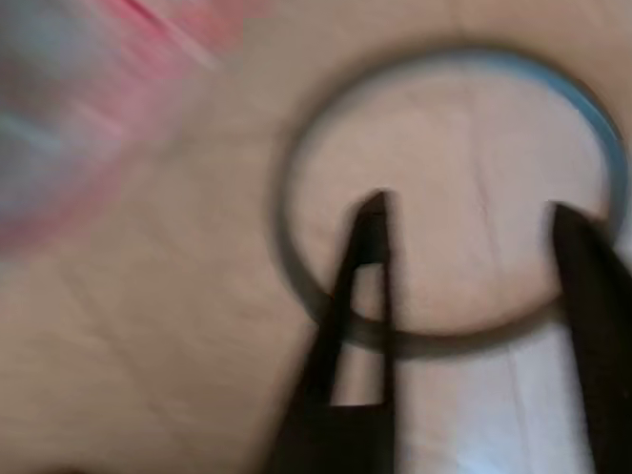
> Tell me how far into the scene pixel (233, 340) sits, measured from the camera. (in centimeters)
50
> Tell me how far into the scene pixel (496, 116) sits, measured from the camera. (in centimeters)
38
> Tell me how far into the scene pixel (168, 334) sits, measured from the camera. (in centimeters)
50
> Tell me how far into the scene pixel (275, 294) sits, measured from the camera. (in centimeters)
47
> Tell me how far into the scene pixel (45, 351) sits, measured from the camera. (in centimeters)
51
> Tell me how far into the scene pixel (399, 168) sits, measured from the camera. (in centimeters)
41
